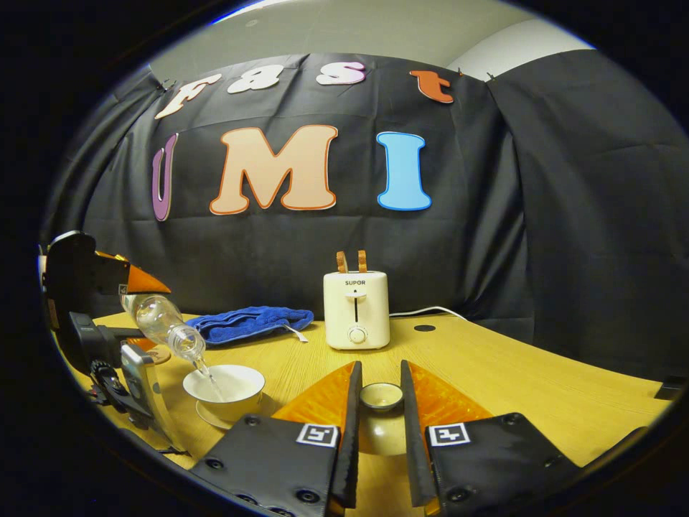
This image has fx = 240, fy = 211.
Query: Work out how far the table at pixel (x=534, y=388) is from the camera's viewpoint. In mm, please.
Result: ~180 millimetres.
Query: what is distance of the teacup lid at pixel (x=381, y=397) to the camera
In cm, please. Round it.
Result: ~10 centimetres.
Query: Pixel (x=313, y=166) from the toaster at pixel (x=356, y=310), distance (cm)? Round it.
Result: ~50 centimetres.
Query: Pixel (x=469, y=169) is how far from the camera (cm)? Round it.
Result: ~66 centimetres.
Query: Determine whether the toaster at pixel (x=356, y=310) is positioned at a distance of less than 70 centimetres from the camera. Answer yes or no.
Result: Yes.
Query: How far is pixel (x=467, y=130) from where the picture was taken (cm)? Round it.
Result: ~68 centimetres.
